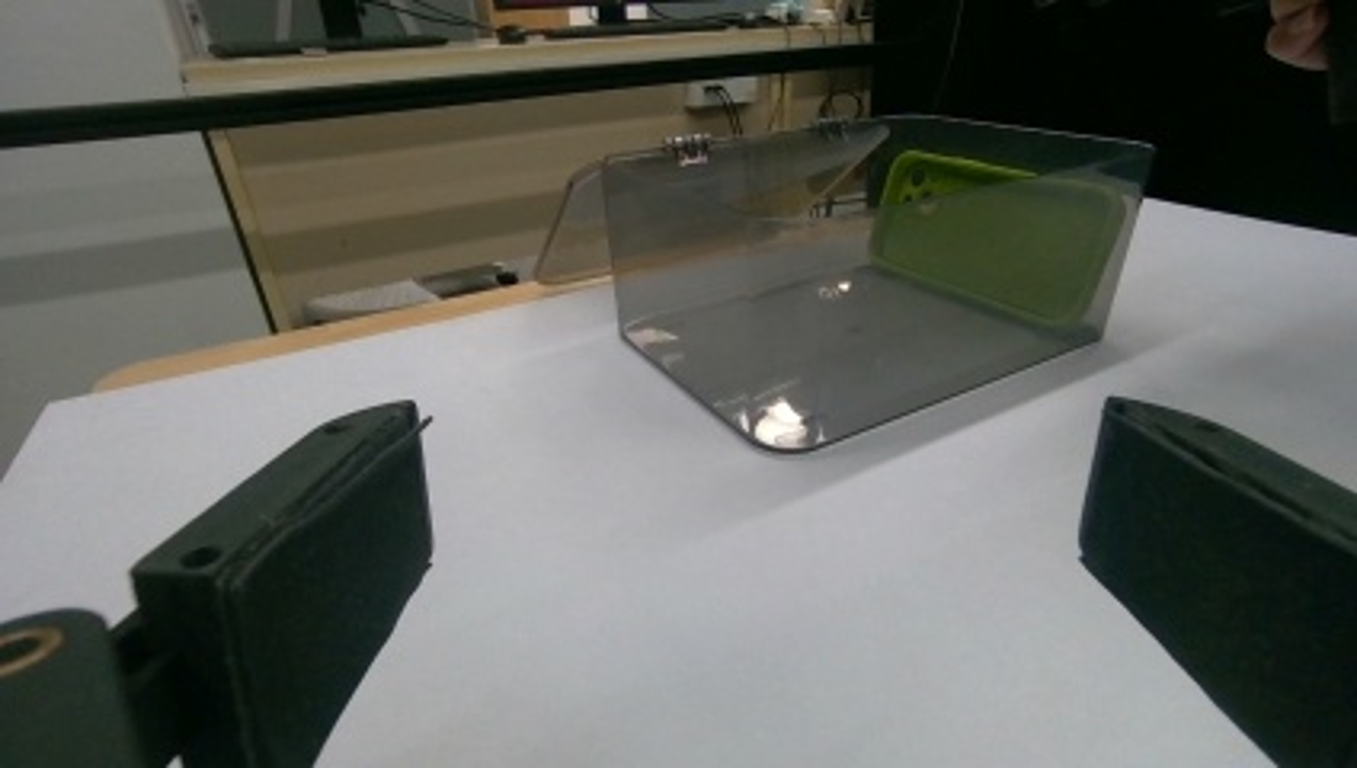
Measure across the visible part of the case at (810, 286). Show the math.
Real span ≈ 25.3 cm
Endpoints: (619, 306), (1122, 255)
Apparent span = √((1122 - 619)² + (306 - 255)²) = 506 px
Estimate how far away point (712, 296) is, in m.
0.284
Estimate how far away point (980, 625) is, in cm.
20.4
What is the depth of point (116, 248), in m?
1.116
